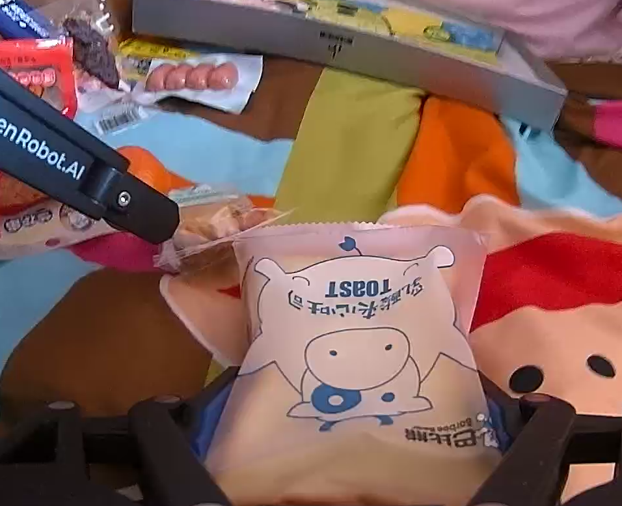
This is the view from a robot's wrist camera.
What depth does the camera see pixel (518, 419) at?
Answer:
9.0 cm
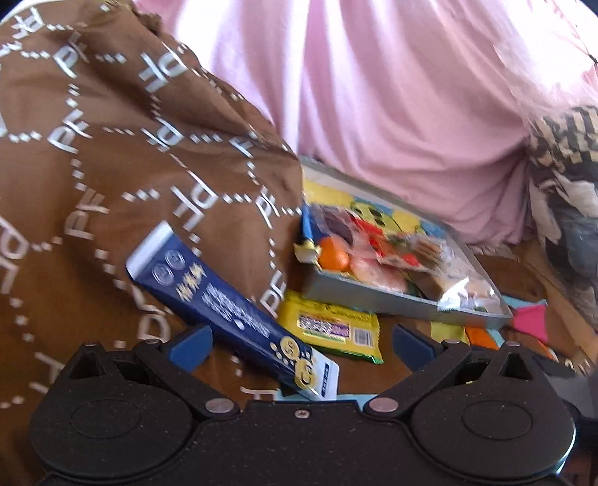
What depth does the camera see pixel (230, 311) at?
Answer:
16.4 cm
